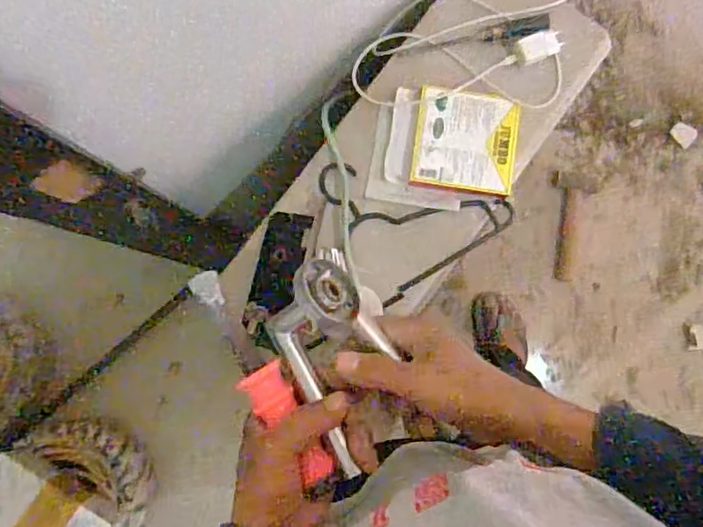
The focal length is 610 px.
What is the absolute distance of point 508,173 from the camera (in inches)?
30.54

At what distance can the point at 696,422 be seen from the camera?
1.250 meters

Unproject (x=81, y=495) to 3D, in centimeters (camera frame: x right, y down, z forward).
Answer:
(-44.8, 38.5, 107.8)

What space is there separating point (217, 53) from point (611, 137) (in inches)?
34.85

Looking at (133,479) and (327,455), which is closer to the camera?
(327,455)

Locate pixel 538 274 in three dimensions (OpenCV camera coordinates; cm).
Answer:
(39.4, 2.2, 125.6)

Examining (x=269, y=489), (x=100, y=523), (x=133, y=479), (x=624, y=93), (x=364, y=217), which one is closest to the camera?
(x=269, y=489)

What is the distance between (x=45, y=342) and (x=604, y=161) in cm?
119.2

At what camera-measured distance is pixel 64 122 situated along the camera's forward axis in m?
0.742

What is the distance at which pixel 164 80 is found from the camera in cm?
80.7

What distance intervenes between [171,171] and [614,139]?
0.950 m

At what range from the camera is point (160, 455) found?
121.6 centimetres

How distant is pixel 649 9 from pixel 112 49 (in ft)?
3.881

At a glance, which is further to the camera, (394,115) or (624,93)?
(624,93)

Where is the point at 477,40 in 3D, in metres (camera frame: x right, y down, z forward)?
(0.173, -0.308, 0.806)

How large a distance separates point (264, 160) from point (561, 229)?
26.64 inches

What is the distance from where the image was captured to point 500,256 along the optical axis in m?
1.256

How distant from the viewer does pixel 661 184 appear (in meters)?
1.264

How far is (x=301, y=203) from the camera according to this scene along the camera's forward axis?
791mm

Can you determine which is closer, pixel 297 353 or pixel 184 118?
pixel 297 353

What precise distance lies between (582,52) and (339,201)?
0.393m

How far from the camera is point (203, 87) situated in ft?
2.760

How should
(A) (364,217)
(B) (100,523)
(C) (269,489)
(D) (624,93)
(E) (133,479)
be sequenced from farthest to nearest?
(D) (624,93) > (E) (133,479) > (B) (100,523) > (A) (364,217) > (C) (269,489)
